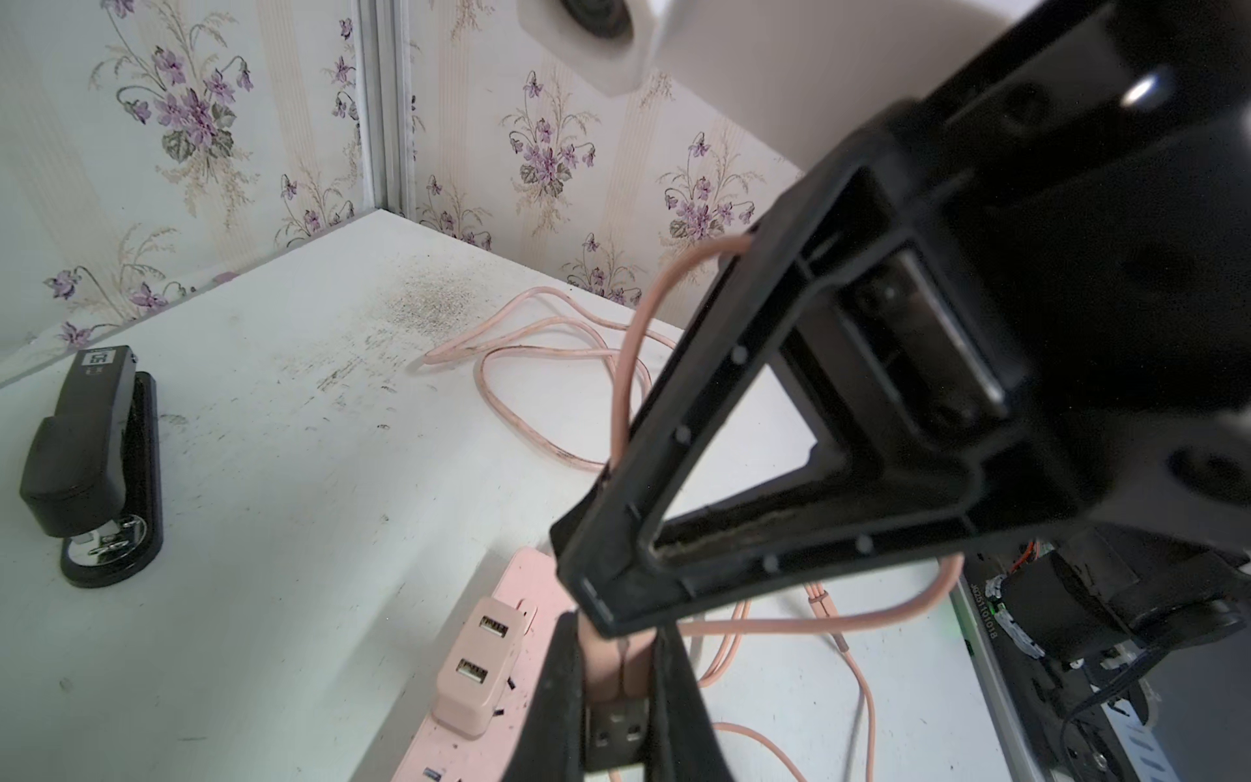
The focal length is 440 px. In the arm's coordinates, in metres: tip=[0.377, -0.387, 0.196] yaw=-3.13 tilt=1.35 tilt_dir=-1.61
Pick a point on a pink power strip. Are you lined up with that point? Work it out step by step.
Pink power strip: pixel (445, 756)
Where the gripper would land if it went straight down: (618, 633)
Error right in the picture ≈ -0.043 m
Error up in the picture ≈ 0.010 m (measured in the arm's xy plane; from this camera angle, the point appears below the landing spot)
Picture right, in the arm's axes = (cos(yaw), sin(yaw)) = (cos(-3.13), sin(-3.13)) = (-1.000, -0.012)
Picture up, in the arm's axes = (-sin(yaw), cos(yaw)) = (0.012, -1.000)
Move = error right * picture right + error up * picture up = -0.043 * (-1.000, -0.012) + 0.010 * (0.012, -1.000) = (0.043, -0.009) m
Goal = tip + move = (0.377, -0.387) + (0.043, -0.009) = (0.420, -0.396) m
Length of the move = sqrt(0.043^2 + (-0.009)^2) = 0.044 m
Lined up (within 0.02 m)? 0.044 >= 0.02, so no
